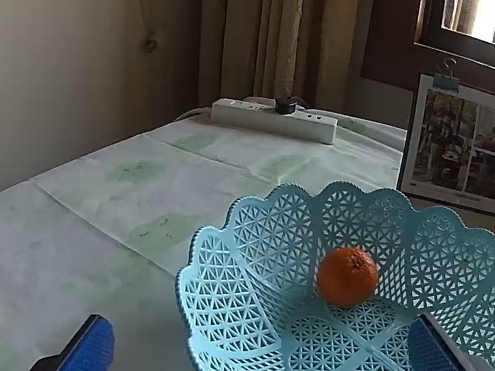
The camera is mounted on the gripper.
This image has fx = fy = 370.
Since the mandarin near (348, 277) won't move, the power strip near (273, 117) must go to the right in the image to meet it.
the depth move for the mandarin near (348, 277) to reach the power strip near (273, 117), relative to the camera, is farther
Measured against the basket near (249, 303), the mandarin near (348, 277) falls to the right in the image.
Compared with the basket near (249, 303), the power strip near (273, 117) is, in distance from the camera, farther.
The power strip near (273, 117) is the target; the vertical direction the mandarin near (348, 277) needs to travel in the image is up.
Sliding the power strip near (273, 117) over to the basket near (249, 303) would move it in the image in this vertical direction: down.
